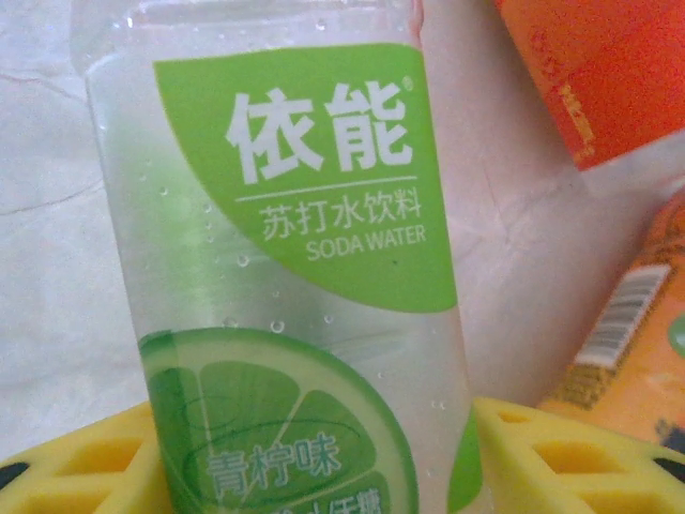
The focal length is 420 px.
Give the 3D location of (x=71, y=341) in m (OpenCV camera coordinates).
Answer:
(-0.071, 0.022, 0.112)

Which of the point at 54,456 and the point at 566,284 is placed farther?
the point at 566,284

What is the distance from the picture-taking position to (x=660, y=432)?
8.9 centimetres

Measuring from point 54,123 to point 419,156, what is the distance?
0.338 ft

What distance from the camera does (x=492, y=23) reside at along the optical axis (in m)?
0.136

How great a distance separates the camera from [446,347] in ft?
0.211

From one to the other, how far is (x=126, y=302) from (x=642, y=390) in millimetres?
131

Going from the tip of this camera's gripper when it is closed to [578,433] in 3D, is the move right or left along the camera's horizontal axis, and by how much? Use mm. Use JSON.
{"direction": "right", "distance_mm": 40}

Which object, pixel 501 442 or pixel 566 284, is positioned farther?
pixel 566 284

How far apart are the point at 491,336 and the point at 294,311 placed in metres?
0.099

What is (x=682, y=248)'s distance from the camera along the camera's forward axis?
0.371ft

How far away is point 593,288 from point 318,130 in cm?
12.8

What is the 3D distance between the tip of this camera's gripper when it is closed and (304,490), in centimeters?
3.7

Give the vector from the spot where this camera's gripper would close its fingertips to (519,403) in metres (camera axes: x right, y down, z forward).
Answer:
(0.059, 0.012, 0.044)

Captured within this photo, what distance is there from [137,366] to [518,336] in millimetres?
117

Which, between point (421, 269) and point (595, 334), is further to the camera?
point (595, 334)

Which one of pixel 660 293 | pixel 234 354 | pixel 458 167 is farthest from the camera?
pixel 458 167

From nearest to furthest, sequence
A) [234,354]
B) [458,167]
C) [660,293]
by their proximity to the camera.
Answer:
1. [234,354]
2. [660,293]
3. [458,167]

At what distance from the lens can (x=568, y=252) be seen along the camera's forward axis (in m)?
0.141

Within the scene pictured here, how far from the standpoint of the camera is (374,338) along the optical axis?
0.191 feet

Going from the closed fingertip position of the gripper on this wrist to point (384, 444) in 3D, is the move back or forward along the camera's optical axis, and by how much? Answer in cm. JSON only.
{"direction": "back", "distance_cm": 3.4}

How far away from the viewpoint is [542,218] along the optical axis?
13.9 centimetres

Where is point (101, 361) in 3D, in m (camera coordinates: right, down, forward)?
(-0.064, 0.028, 0.113)

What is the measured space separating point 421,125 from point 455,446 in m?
0.049

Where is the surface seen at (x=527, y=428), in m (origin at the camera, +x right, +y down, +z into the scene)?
(0.033, 0.030, 0.072)

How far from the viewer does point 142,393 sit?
11.5 cm

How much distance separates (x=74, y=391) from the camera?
112mm
